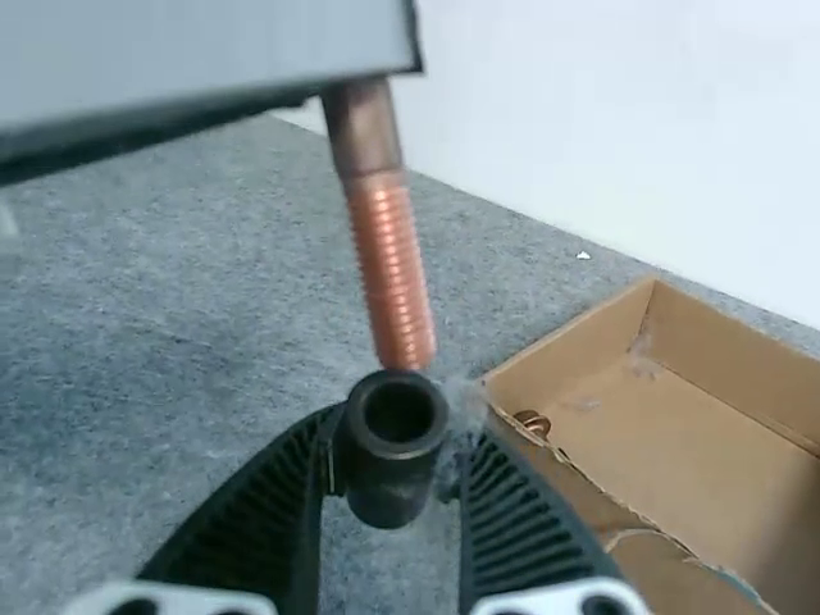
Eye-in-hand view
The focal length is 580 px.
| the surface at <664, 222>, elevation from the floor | 34 mm. |
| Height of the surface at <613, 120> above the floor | 96 mm. |
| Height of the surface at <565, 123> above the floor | 83 mm. |
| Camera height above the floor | 212 mm. |
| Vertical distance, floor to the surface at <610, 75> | 125 mm. |
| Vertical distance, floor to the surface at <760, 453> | 0 mm. |
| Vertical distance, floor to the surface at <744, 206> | 64 mm. |
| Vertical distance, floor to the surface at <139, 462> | 0 mm. |
